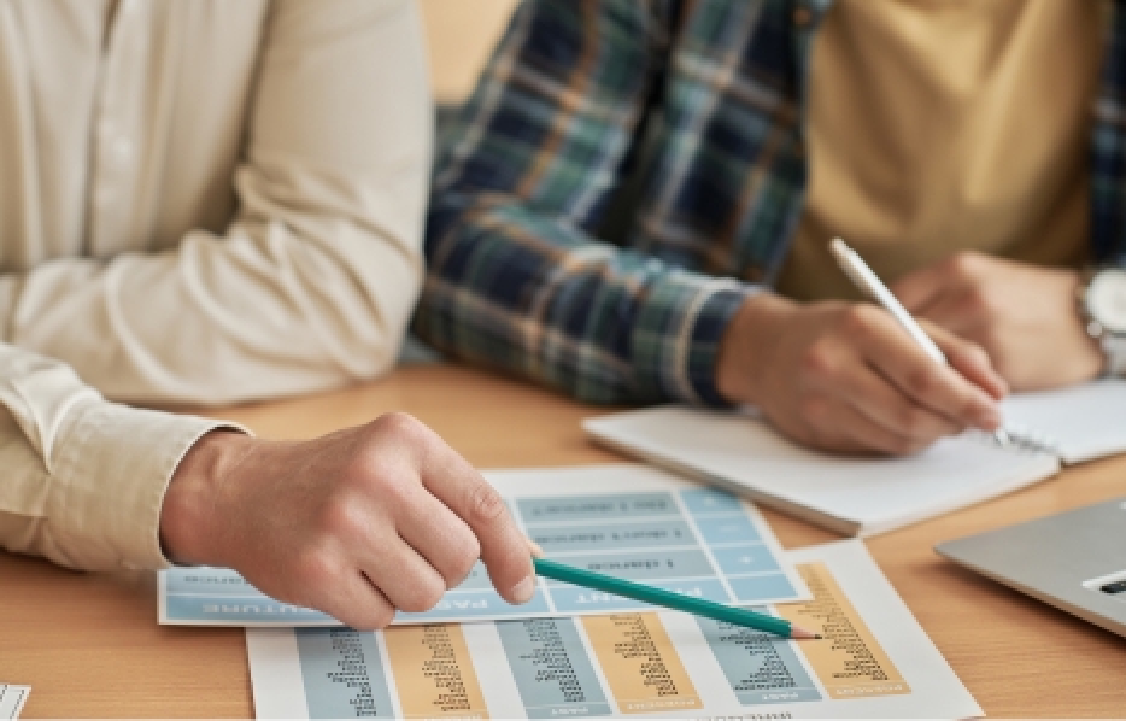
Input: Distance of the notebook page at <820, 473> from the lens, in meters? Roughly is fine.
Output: 1.01 m
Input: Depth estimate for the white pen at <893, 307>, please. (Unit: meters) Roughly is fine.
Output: 1.04 m
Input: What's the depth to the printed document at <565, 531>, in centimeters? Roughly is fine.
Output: 95 cm
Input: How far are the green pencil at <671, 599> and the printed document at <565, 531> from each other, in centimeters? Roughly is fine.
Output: 10 cm
